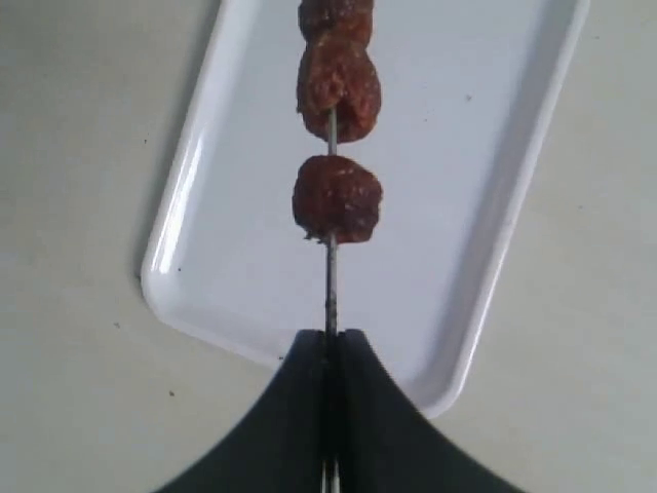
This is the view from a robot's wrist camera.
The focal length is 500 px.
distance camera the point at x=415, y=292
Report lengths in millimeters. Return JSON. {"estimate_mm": 272}
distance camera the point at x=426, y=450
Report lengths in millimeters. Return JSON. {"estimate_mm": 70}
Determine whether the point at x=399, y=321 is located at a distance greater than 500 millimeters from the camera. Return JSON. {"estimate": false}
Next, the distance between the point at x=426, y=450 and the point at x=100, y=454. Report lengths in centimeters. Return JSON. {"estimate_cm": 31.2}
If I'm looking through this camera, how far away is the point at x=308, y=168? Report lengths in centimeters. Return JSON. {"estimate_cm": 10.8}
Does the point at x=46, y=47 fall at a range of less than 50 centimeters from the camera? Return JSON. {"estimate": true}
